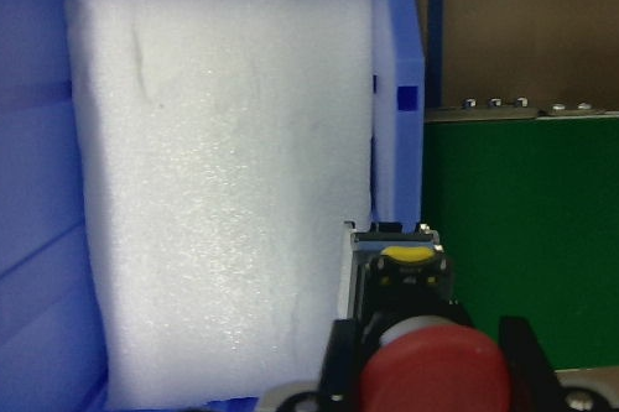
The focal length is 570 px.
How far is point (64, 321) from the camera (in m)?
0.32
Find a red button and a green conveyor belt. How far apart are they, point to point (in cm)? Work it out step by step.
Red button: at (431, 385), depth ≈ 12.7 cm
Green conveyor belt: at (602, 234), depth ≈ 32.4 cm
Offset in the image plane ≈ 11.3 cm
Depth offset = 32.4 - 12.7 = 19.7 cm
Total distance = sqrt(offset in the image plane^2 + depth offset^2) = sqrt(11.3^2 + 19.7^2) = 22.7 cm
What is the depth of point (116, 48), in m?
0.32
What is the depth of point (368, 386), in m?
0.13
